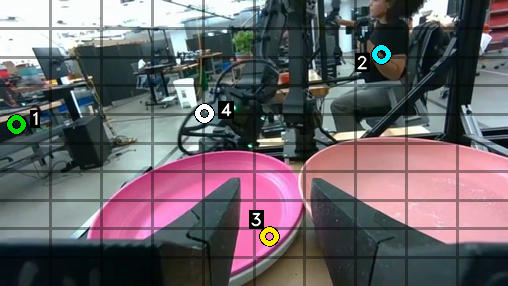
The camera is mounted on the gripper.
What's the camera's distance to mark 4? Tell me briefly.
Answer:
The depth is 0.48 m.
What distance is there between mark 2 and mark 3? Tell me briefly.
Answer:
They're about 1.63 m apart.
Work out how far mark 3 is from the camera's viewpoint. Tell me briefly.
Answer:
Looks like 0.22 m.
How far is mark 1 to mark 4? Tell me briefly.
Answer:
About 4.27 m.
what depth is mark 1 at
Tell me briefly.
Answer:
About 3.40 m from the camera.
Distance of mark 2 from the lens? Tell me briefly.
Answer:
Around 1.53 m.
